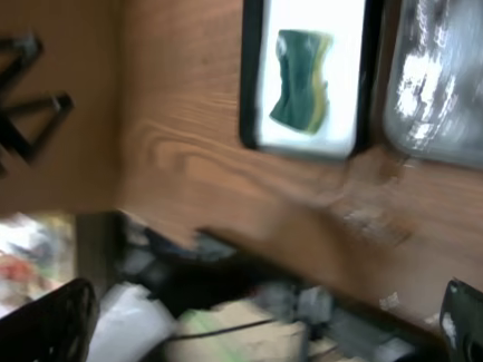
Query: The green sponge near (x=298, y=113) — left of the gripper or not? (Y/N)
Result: N
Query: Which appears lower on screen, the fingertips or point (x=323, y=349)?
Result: point (x=323, y=349)
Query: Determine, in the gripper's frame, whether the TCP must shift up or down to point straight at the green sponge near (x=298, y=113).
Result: down
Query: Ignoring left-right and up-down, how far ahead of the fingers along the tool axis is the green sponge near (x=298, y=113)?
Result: ~13.9 inches
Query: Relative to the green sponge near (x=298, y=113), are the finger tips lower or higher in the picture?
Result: lower
